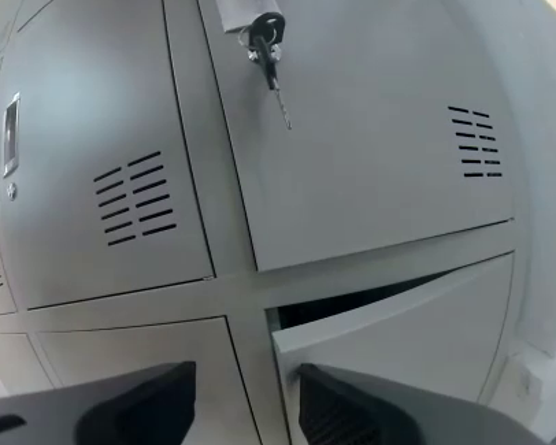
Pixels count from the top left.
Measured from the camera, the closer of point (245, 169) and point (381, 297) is point (245, 169).
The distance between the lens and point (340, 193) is 130mm.
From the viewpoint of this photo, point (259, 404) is 141mm away.
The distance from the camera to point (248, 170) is 125mm.
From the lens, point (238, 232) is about 140mm away.
